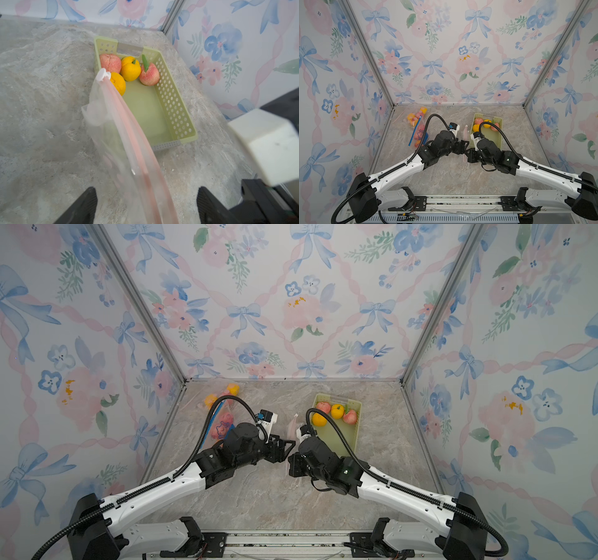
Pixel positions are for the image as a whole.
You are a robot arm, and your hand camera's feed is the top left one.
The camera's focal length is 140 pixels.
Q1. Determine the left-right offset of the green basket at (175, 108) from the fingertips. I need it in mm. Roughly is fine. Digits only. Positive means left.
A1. -81

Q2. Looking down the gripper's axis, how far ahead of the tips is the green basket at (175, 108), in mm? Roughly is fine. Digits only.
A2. 301

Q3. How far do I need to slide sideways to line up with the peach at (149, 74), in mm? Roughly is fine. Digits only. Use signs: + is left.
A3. -7

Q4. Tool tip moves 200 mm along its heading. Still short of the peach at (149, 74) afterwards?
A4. yes

